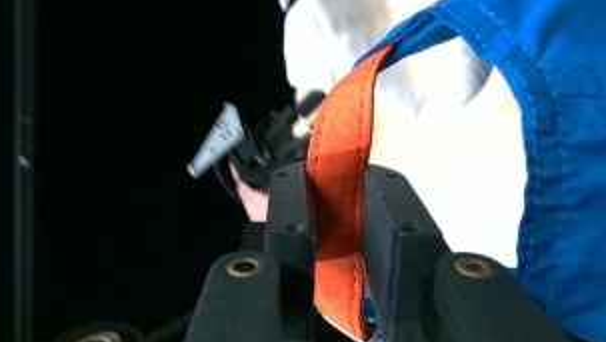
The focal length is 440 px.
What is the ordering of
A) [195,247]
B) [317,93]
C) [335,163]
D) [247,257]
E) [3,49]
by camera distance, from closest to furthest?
[247,257] < [335,163] < [317,93] < [3,49] < [195,247]

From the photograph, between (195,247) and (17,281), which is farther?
(195,247)

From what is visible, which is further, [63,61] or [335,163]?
[63,61]

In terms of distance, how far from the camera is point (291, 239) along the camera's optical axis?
0.078m

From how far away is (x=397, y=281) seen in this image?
8.0cm

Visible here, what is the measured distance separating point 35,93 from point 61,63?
0.092 metres

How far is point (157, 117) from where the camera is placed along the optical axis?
1.140 meters

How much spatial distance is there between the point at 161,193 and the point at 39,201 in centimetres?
28.5

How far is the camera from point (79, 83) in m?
1.040

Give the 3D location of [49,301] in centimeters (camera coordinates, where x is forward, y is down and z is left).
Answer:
(104.1, 31.6, 61.7)

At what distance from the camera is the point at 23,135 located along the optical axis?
981mm

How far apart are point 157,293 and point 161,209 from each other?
231mm

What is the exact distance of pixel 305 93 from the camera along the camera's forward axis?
51.1 centimetres

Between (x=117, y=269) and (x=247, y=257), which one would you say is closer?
(x=247, y=257)

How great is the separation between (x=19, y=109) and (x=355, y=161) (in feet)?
3.582

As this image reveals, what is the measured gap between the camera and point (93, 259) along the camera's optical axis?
3.573ft

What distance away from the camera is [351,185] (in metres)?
0.116

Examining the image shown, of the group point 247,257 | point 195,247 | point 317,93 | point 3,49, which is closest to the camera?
point 247,257

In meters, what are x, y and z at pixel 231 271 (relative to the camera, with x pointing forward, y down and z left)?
(0.071, 0.016, 0.012)

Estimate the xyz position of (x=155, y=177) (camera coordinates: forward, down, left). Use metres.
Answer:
(1.151, 0.016, 0.394)

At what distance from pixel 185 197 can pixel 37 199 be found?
355 millimetres

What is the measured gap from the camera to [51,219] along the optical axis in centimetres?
103.2

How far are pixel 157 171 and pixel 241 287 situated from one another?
1.148 metres
